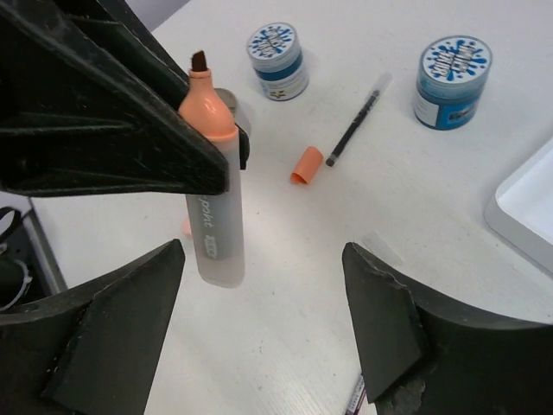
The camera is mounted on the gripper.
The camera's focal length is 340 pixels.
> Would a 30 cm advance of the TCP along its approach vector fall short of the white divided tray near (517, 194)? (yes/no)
no
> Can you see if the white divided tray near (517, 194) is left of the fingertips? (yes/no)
no
